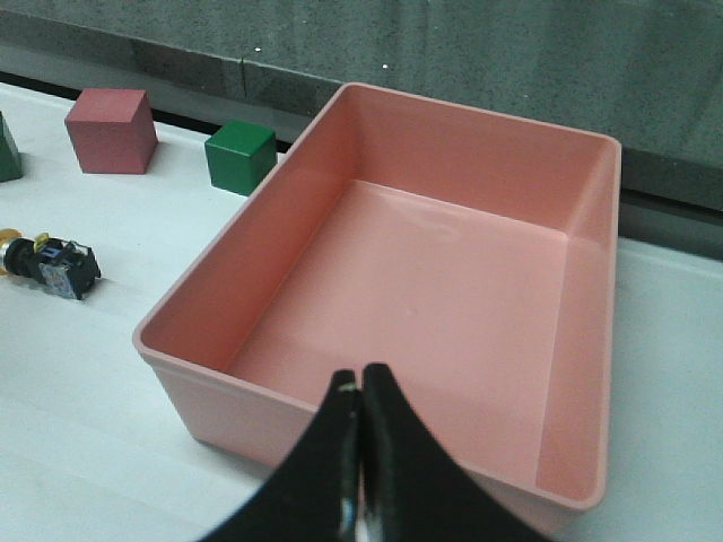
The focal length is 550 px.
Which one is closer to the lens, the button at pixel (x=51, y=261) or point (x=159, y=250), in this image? The button at pixel (x=51, y=261)
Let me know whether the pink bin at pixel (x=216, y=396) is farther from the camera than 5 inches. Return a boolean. True
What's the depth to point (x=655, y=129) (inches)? Approximately 19.0 inches
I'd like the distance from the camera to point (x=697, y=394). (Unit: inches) Approximately 15.9 inches
